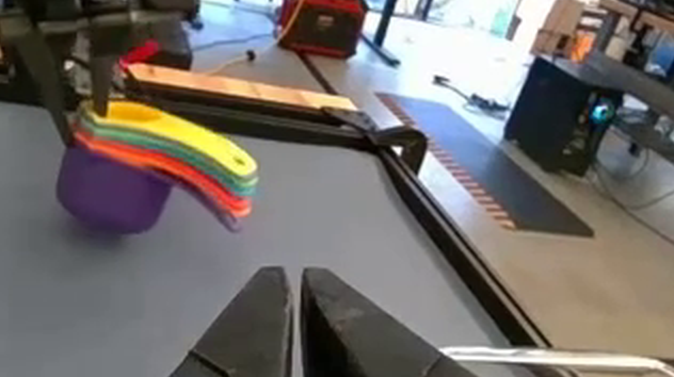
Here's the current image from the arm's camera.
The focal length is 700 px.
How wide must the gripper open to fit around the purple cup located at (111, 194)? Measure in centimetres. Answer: 7.3 cm
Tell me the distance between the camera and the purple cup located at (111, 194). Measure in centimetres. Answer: 48.3 cm
